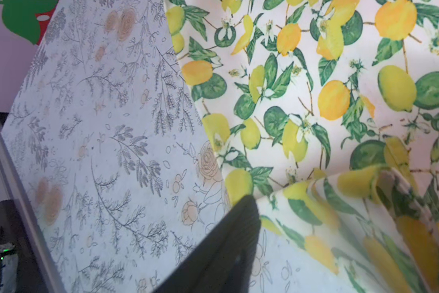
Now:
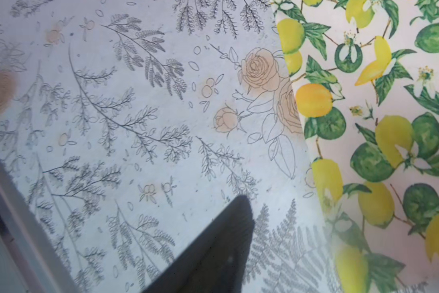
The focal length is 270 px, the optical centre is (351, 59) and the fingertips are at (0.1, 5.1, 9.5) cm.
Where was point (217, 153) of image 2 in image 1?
[185, 246]
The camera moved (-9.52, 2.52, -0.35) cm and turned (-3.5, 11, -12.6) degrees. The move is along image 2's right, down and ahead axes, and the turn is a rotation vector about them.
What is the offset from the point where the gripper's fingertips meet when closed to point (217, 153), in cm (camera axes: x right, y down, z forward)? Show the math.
Match in image 1: (185, 246)
Lens distortion: small
Without the rotation = (185, 246) rotated by (3.5, -11, 12.6) degrees = (69, 200)
Shift in x = 69 - 217 = -148 px
Pixels from centre = 69 - 351 = -282 px
Depth = (focal length * move right - pixels from centre * move ahead) / shift = (270 * (-9.52) - (-282) * (-0.35)) / (-148) = (-2570.4 - 98.7) / (-148) = -2669.1 / (-148) = 18.0 cm
Right of the camera: about -8.9 cm
Down from the camera: about 5.9 cm
Offset = (right, down, depth) - fingertips = (-8.9, 5.9, 18.0) - (0.1, 5.1, 9.5) = (-9.0, 0.8, 8.5) cm
Between the fingers? no
